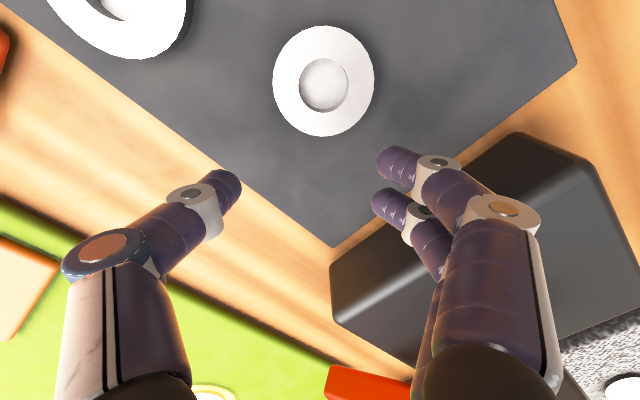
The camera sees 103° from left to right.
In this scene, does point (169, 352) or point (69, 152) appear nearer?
point (169, 352)

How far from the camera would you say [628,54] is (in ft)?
0.498

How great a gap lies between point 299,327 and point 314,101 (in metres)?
0.244

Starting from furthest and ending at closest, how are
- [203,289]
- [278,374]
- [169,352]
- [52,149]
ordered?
1. [278,374]
2. [203,289]
3. [52,149]
4. [169,352]

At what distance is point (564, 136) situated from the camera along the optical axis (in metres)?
0.178

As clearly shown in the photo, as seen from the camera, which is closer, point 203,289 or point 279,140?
point 279,140

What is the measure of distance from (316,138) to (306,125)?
0.016 m

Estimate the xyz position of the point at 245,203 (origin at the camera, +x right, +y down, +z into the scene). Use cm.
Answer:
(-5.8, 0.3, 19.8)

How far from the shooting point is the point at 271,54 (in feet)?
0.461

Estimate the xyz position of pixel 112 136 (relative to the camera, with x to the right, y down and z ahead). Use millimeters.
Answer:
(-136, -42, 167)

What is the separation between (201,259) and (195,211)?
15.2 centimetres

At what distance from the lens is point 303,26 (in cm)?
13.4

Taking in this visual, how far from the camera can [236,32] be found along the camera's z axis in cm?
13.5

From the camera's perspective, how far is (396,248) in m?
0.181

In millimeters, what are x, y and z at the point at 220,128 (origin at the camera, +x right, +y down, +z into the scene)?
(-63, -45, 161)

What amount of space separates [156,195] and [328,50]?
159 millimetres

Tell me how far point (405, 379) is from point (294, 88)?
409 mm

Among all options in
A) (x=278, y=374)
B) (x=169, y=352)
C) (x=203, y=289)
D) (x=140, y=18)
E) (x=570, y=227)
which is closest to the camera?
(x=169, y=352)

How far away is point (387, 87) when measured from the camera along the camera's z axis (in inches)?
5.96

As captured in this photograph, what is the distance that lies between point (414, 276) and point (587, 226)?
98mm

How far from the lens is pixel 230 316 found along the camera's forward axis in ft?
0.844

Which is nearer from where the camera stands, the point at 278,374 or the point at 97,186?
the point at 97,186

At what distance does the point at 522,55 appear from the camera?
0.145 m
